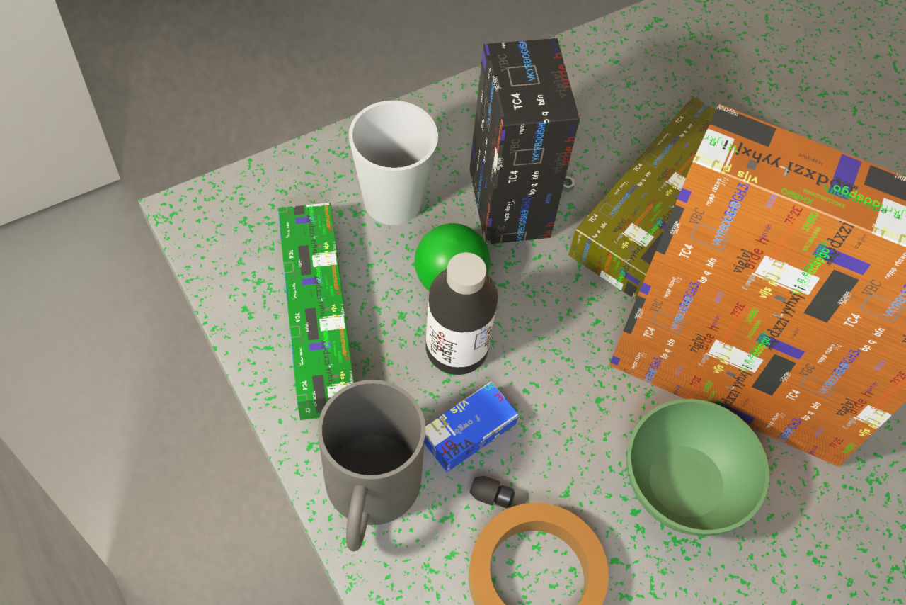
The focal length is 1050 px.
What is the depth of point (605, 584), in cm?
79.6
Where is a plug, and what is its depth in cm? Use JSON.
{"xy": [492, 492], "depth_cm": 83.2}
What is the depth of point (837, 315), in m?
0.72
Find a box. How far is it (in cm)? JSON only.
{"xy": [469, 426], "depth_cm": 85.6}
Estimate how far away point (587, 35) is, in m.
1.11
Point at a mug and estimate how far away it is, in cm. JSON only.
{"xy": [371, 445], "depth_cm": 86.2}
